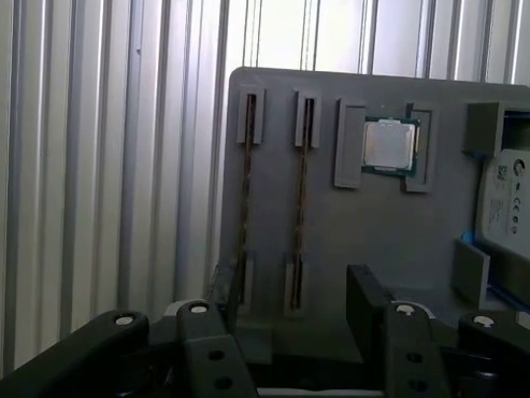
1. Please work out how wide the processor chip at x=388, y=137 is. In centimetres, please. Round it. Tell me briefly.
Best guess: 3 centimeters.
